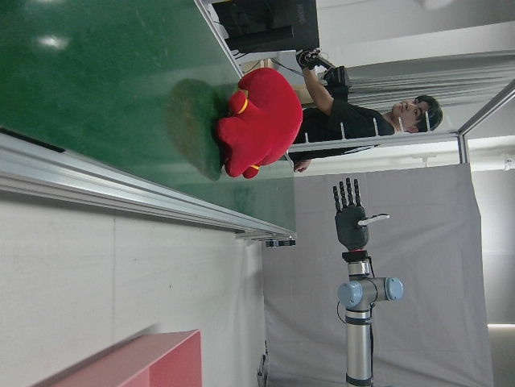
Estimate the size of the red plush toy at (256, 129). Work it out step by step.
Physical span ≈ 16.5 cm
Endpoints: (233, 176), (283, 76)
Span in the image = √((283 − 233)² + (176 − 76)²) = 112 px
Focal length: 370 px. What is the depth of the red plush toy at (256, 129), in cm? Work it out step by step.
Depth = focal length × physical span / span in the image = 370 × 16.5 / 112 = 54.5 cm
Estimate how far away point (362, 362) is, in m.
1.142
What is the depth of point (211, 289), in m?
1.039
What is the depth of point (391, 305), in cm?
158.7
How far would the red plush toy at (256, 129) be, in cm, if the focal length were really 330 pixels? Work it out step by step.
Depth = focal length × physical span / span in the image = 330 × 16.5 / 112 = 48.6 cm
